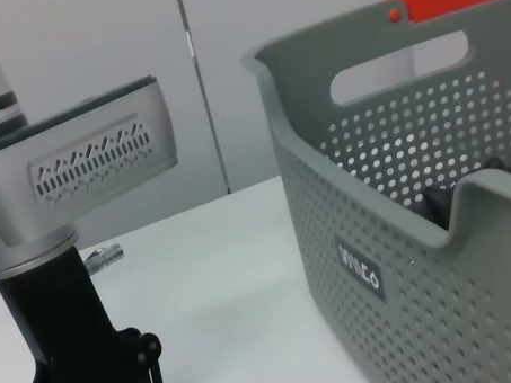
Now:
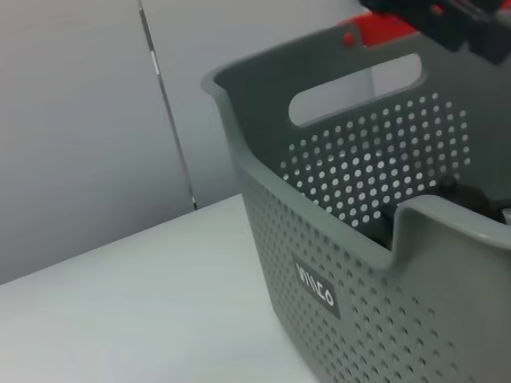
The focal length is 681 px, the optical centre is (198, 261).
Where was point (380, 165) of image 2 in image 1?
[423, 146]
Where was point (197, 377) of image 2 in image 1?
[233, 361]
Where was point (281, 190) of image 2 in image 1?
[325, 169]
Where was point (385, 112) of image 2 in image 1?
[429, 91]
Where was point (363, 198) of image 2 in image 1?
[405, 181]
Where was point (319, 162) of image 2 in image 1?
[360, 143]
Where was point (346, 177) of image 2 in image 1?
[388, 159]
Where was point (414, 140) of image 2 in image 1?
[459, 120]
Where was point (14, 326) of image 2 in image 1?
hidden
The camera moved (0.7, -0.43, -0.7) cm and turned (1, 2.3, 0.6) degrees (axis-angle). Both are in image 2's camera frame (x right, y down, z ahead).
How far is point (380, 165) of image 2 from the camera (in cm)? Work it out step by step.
Same point in image 1: (423, 146)
Lens distortion: small
Without the rotation = (423, 146) rotated by (-1, -2.3, -0.6) degrees = (391, 157)
Shift in x = 391 - 380 = 11 px
Pixels from centre = 391 - 198 = 193 px
Depth = (focal length * move right - pixels from centre * move ahead) / shift = (681 * 0.7 - 193 * (-0.7)) / 11 = (476.7 - (-135.1)) / 11 = 611.8 / 11 = 55.6 cm
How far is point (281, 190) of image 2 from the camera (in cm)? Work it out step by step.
Same point in image 1: (325, 169)
Lens distortion: small
Without the rotation = (325, 169) rotated by (-1, -2.3, -0.6) degrees = (296, 180)
Shift in x = 296 - 281 = 15 px
Pixels from centre = 296 - 198 = 98 px
Depth = (focal length * move right - pixels from centre * move ahead) / shift = (681 * 0.7 - 98 * (-0.7)) / 15 = (476.7 - (-68.6)) / 15 = 545.3 / 15 = 36.4 cm
